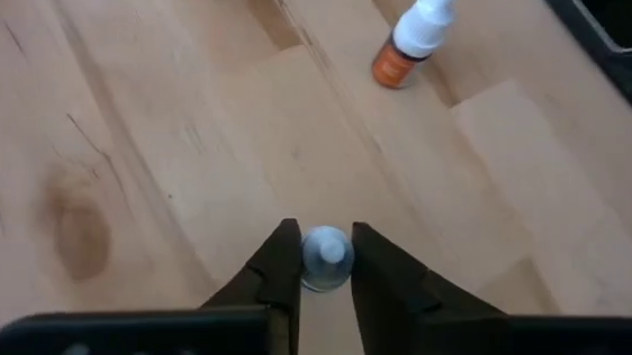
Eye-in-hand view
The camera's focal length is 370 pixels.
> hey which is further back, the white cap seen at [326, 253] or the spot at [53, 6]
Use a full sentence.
Between the spot at [53, 6] and the white cap seen at [326, 253], the one that lies farther from the camera is the spot at [53, 6].
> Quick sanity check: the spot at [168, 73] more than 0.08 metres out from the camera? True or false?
True.
